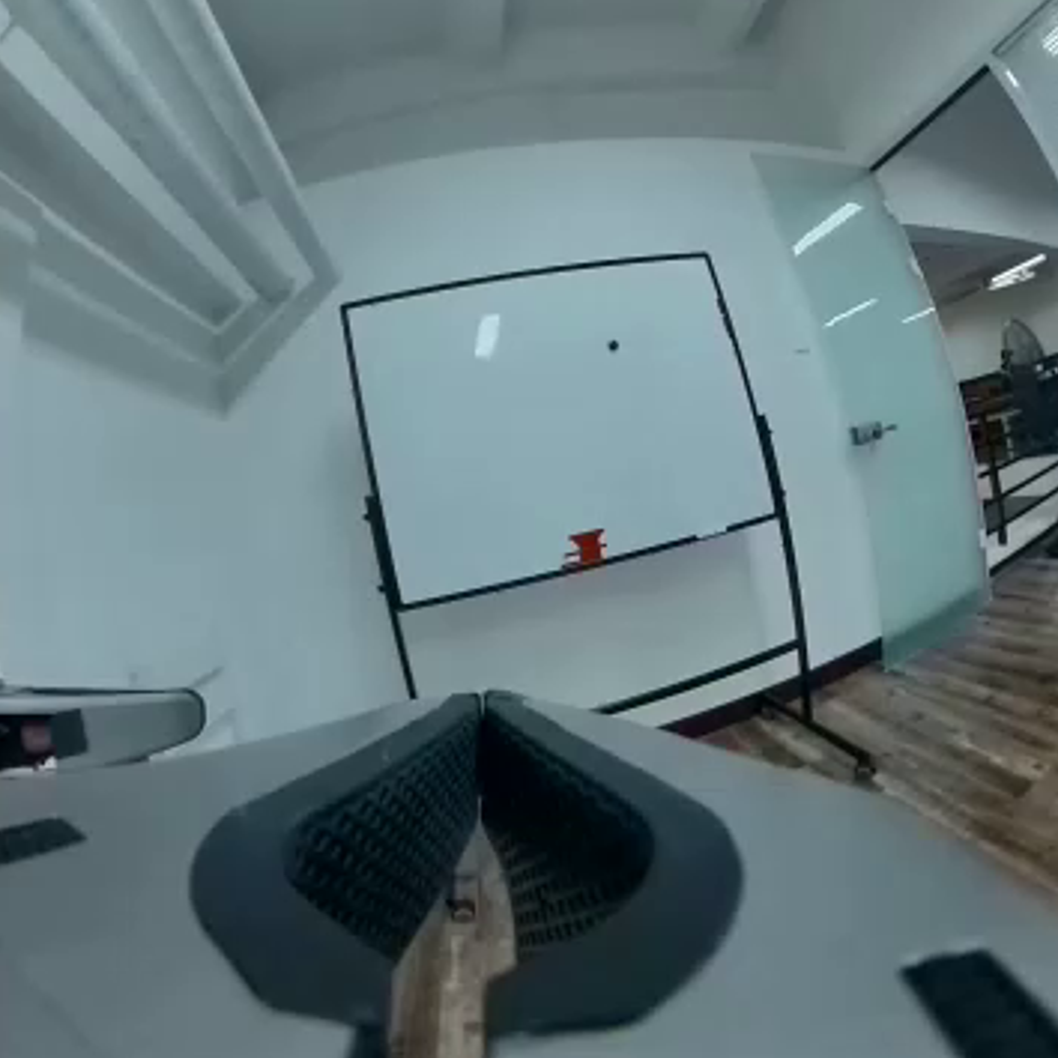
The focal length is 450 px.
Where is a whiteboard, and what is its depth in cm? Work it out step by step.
Position in the image: (530, 410)
Endpoints: (527, 277), (582, 531)
Apparent span = sqrt((582 - 527)^2 + (531 - 277)^2) = 260 px
True span ≈ 77.4 cm
Depth = focal length * true span / apparent span = 450 * 77.4 / 260 = 134.0 cm
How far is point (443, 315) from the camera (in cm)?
128.6
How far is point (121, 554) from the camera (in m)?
0.947
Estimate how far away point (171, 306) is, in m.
1.308
